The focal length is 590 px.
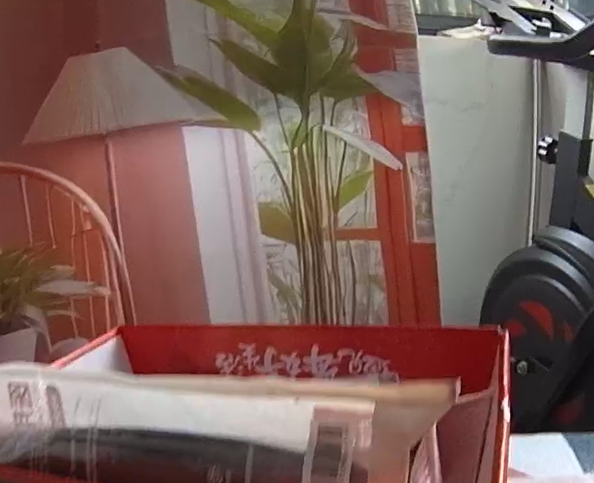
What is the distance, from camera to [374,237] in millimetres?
936

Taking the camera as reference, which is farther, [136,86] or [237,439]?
[136,86]

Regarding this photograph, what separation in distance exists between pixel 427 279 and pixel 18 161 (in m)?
0.662

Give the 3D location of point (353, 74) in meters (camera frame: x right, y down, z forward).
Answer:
(0.090, -0.265, 0.901)

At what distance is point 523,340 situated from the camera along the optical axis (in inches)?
44.51

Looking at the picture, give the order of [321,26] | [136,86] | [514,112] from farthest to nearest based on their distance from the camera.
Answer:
1. [514,112]
2. [321,26]
3. [136,86]

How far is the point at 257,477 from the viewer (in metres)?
0.215

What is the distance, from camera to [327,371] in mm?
413

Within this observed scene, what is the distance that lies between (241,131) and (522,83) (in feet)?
2.790

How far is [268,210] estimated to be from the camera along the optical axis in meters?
0.884

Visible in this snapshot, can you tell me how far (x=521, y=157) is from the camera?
138.8cm

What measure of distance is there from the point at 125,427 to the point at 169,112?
65.2 centimetres

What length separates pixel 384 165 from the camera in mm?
930

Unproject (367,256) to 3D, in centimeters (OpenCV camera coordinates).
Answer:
(11.2, 2.1, 93.7)

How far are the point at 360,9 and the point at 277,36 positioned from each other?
0.480 ft

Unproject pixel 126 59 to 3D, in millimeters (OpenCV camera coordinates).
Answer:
(-233, -270, 799)

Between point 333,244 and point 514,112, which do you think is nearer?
point 333,244

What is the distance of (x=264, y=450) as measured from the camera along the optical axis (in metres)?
0.218

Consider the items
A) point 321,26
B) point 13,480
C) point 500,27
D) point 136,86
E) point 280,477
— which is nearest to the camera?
point 280,477

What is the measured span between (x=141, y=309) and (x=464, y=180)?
32.80 inches

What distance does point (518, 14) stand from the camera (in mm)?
964

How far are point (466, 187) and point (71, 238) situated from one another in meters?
0.905

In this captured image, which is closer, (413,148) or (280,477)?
(280,477)
